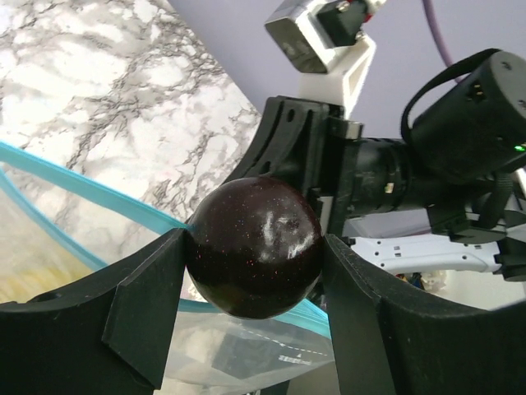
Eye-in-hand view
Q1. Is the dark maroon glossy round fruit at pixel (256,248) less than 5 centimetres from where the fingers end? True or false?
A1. true

